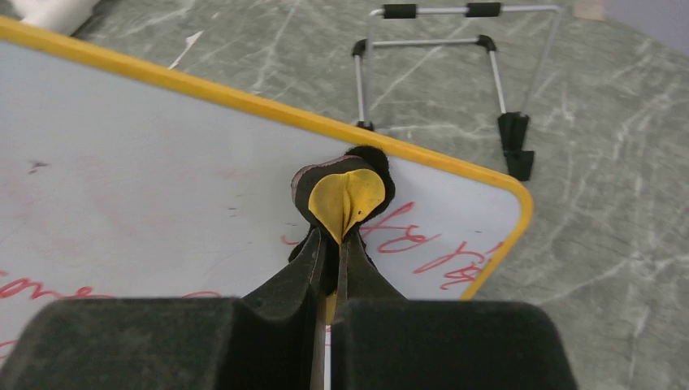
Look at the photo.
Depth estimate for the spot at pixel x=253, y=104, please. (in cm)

13.1 centimetres

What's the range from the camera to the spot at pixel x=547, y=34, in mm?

401 millimetres

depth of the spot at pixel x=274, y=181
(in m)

0.152 metres

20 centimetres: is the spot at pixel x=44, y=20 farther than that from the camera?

Yes

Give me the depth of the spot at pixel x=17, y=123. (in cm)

12.4 centimetres

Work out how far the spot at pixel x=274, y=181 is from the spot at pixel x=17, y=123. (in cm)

9.2 centimetres

